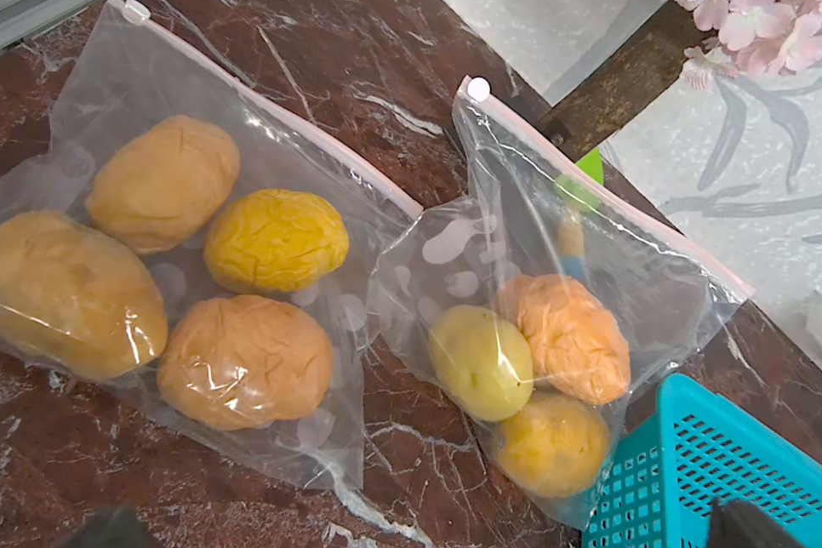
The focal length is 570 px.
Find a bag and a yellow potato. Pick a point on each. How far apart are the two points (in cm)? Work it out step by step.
Bag: pixel (544, 300), depth ≈ 37.0 cm
Yellow potato: pixel (476, 346), depth ≈ 35.1 cm
Offset across the image ≈ 5.1 cm
Depth offset = 37.0 − 35.1 = 1.9 cm
Total distance = √(offset across the image² + depth offset²) = √(5.1² + 1.9²) = 5.4 cm
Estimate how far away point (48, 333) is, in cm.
24.6
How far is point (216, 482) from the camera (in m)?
0.30
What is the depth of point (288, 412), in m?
0.30
